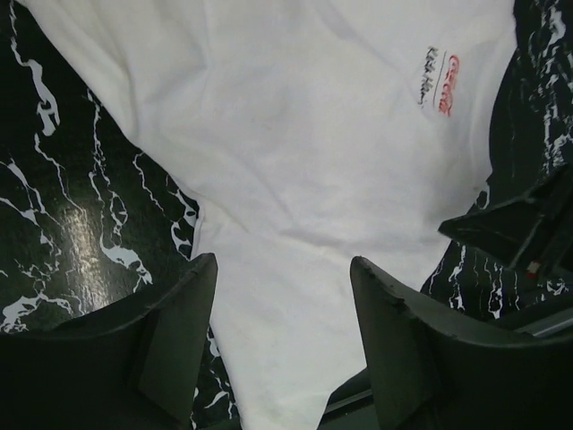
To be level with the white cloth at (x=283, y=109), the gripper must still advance 195 mm.
